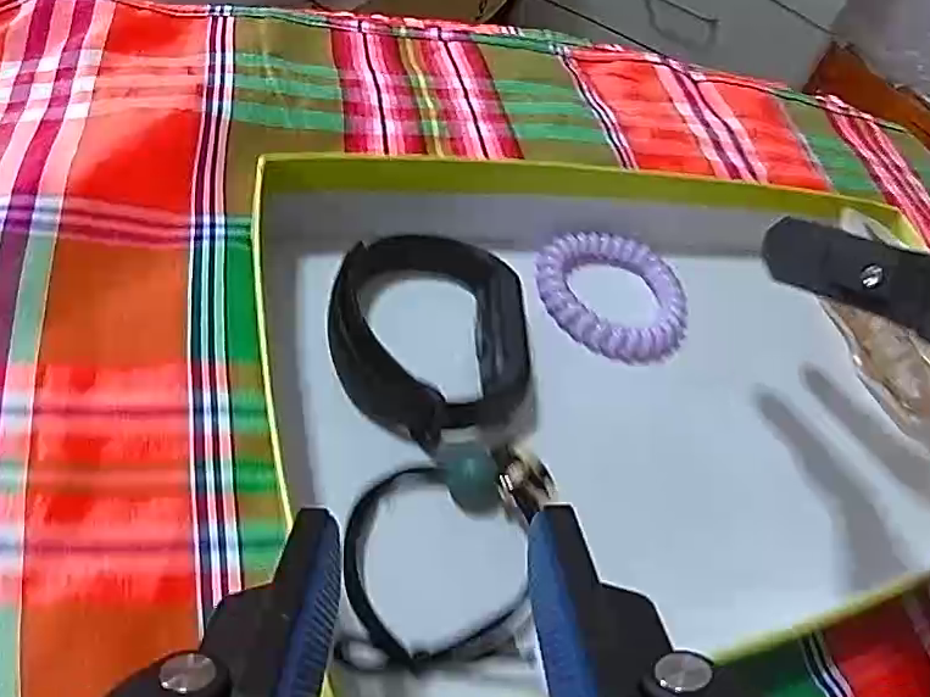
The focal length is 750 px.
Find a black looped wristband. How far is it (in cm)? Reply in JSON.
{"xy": [377, 380], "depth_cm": 18.5}
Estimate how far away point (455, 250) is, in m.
0.222
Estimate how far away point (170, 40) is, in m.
0.268
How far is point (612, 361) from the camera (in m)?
0.229
